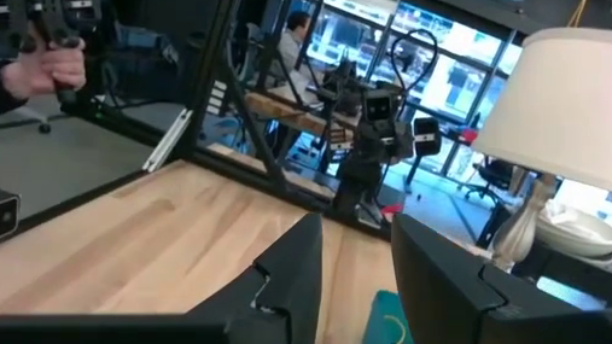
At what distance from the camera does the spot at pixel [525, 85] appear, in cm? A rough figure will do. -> 57 cm
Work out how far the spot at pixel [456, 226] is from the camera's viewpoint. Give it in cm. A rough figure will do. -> 369 cm
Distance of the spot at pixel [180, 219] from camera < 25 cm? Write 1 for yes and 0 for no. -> 0
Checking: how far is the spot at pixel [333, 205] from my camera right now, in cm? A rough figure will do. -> 83 cm
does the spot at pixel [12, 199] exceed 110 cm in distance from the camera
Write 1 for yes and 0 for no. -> 0
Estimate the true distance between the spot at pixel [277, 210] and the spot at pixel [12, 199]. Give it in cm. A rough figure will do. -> 42 cm
